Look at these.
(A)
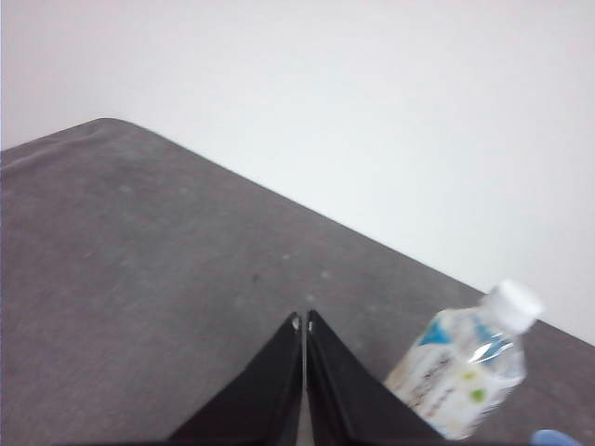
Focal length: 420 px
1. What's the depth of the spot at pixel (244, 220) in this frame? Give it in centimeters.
62.8
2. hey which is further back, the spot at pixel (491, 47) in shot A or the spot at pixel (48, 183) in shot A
spot at pixel (491, 47) in shot A
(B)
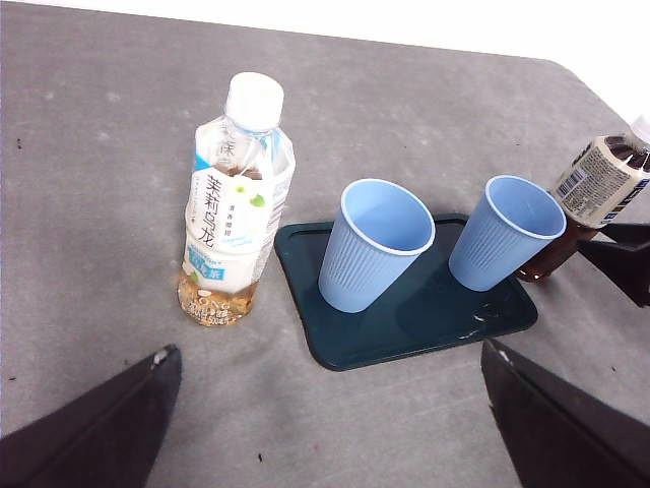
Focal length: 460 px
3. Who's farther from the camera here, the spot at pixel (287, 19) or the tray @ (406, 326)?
spot at pixel (287, 19)
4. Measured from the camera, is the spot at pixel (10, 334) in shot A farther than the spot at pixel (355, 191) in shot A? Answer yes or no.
no
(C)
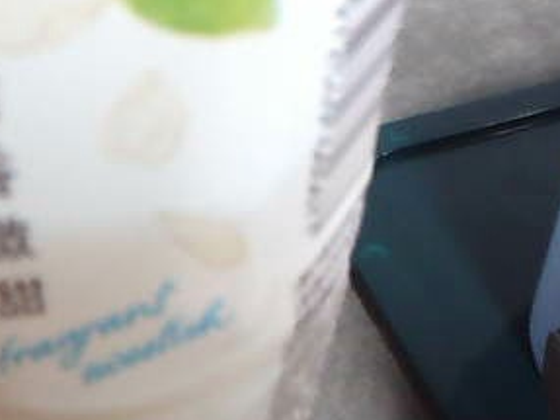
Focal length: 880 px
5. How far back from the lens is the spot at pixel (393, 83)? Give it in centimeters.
27.1
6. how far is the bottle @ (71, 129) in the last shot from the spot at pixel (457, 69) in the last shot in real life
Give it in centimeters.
23.2
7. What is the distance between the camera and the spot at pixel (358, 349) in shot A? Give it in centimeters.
49.2
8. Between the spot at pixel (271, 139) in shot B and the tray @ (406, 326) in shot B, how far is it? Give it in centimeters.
24.6
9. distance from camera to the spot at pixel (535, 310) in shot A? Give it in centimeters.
25.9
